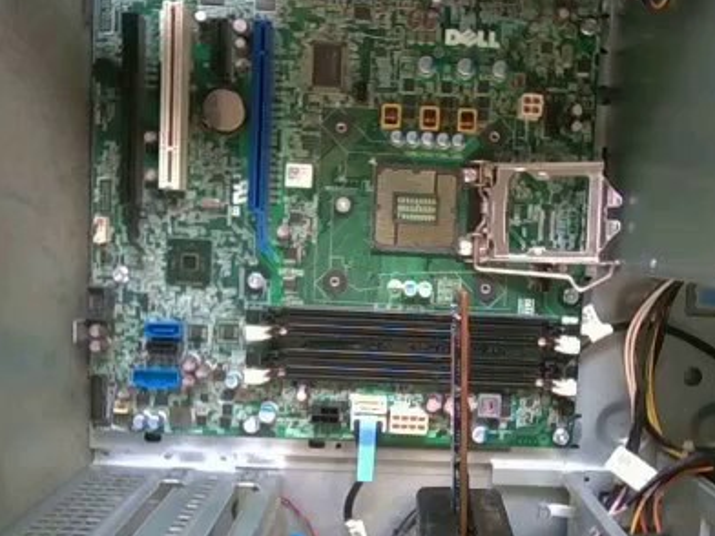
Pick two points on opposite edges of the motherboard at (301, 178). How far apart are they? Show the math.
Physical size: about 24.5 cm
Opposite edges: (93, 174), (602, 185)
Size in the image = sqrt((602 - 93)^2 + (185 - 174)^2) = 509 px
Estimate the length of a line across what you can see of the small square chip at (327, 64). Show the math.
Physical size: about 2.2 cm
Opposite edges: (326, 88), (328, 43)
Size in the image = sqrt((328 - 326)^2 + (88 - 43)^2) = 45 px
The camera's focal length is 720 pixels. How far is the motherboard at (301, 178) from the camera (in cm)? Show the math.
Depth = focal length * physical size / size in the image = 720 * 24.5 / 509 = 34.7 cm
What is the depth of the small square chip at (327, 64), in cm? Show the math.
Depth = focal length * physical size / size in the image = 720 * 2.2 / 45 = 35.2 cm
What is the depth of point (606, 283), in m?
0.37
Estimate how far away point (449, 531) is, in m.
0.15
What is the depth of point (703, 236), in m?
0.25
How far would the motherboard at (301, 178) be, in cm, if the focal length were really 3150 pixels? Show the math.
Depth = focal length * physical size / size in the image = 3150 * 24.5 / 509 = 151.6 cm
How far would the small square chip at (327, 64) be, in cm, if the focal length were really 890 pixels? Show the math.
Depth = focal length * physical size / size in the image = 890 * 2.2 / 45 = 43.5 cm
